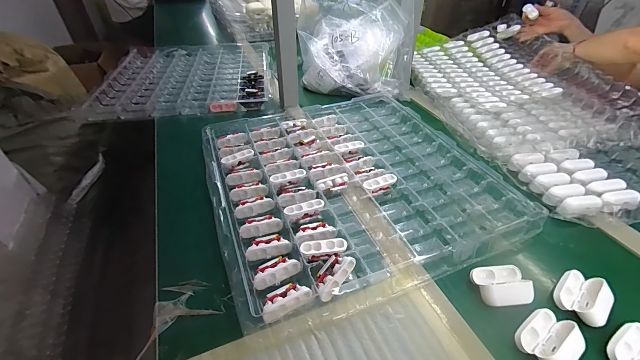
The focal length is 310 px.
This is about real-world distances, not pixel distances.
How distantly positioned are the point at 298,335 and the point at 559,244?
0.428 meters

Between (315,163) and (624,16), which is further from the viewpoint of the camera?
(624,16)

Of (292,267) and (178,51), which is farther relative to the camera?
(178,51)

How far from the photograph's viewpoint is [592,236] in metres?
0.476

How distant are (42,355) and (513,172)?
116.9cm

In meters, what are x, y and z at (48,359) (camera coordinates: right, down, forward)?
(-0.689, 0.455, 0.778)

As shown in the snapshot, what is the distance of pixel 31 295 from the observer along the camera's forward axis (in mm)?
834

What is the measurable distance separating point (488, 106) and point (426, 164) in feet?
0.840

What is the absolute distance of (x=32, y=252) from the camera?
89.0cm

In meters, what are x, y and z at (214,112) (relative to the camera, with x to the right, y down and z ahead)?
(-0.266, -0.170, 0.771)

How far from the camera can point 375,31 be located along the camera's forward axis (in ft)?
2.608

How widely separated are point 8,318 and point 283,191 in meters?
0.860

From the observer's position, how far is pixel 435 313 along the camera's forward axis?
37.1 cm

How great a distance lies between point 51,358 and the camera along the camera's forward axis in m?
0.785

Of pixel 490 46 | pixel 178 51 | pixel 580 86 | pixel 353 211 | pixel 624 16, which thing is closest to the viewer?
pixel 353 211

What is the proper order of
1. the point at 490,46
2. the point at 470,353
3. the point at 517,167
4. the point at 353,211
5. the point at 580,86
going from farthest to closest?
1. the point at 490,46
2. the point at 580,86
3. the point at 517,167
4. the point at 353,211
5. the point at 470,353

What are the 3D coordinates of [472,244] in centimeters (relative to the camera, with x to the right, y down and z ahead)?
(22.1, 9.3, 44.5)

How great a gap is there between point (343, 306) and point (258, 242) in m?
0.146

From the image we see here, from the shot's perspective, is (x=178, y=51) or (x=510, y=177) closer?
(x=510, y=177)

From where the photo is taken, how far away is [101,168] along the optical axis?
134.4cm

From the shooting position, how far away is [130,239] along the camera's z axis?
47.83 inches

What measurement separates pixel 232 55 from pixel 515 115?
89.3 cm

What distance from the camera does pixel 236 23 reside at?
3.921 feet
